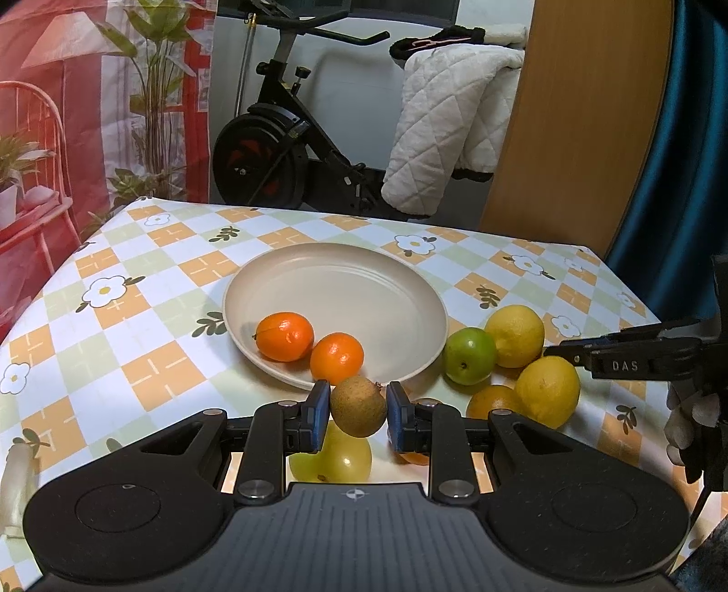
Input: Depth-wise, point (255, 38) or the checked tablecloth seen at (137, 319): which comes first?
Output: the checked tablecloth seen at (137, 319)
Input: camera-to-beige plate seen at (337, 283) minus camera-to-point (248, 407)?
Output: 4.7 inches
Input: Does the small brown fruit seen at (358, 405) fall at a range of less than 10 inches from the camera? (Y/N)
Output: Y
Input: Is point (118, 139) out past 14 inches from the camera? (Y/N)
Output: Y
Input: Tell me how far into the scene point (139, 202) sits, measured from the camera.
Output: 18.7 inches
Input: Which is at less depth: point (270, 329) or point (190, 249)?
Output: point (270, 329)
